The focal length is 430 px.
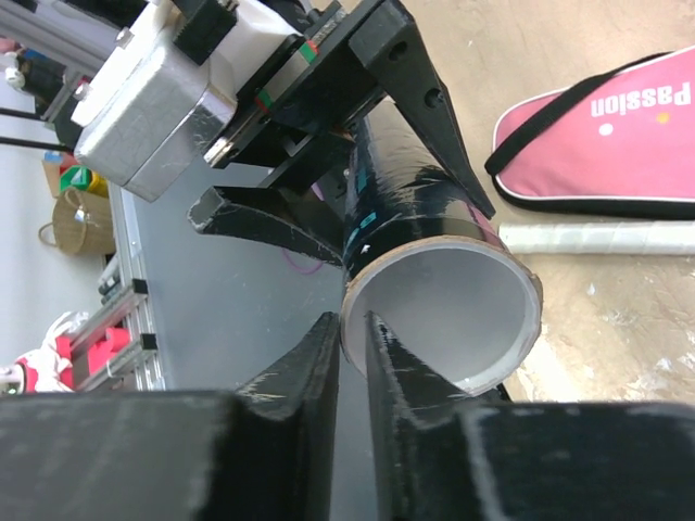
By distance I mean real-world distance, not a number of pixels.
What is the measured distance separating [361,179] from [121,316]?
73.5cm

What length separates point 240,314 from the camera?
61.2cm

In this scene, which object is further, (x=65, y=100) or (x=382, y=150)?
(x=65, y=100)

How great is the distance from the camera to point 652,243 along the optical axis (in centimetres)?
32.9

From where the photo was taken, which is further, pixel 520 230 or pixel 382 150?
pixel 520 230

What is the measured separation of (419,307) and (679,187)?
28.8cm

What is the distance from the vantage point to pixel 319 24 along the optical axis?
152mm

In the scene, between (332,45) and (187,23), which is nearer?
(187,23)

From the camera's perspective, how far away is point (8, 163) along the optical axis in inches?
88.46

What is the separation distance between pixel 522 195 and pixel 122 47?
0.350 meters

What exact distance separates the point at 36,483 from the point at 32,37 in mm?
761

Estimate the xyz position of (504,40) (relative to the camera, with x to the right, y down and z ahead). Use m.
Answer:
(0.156, -0.238, 0.444)

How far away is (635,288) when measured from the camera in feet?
1.136

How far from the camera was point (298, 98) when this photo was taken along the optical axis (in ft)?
0.527

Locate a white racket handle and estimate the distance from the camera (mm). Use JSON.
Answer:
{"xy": [597, 237], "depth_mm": 351}

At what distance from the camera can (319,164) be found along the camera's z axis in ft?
0.732

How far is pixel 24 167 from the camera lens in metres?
2.300

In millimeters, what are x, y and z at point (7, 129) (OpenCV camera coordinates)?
(-1459, -575, 1765)
